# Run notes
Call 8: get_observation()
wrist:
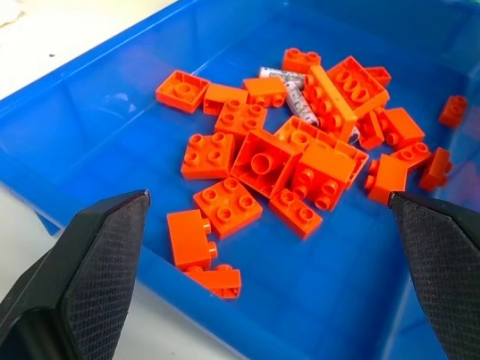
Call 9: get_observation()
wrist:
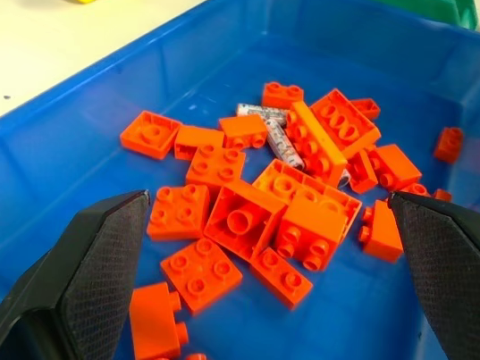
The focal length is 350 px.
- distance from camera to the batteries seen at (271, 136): 24 cm
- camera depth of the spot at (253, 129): 24 cm
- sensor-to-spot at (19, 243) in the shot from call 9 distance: 18 cm
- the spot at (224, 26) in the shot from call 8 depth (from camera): 30 cm
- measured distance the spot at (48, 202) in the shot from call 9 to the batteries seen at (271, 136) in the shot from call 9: 15 cm
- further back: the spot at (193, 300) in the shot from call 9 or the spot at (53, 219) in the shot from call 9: The spot at (53, 219) in the shot from call 9
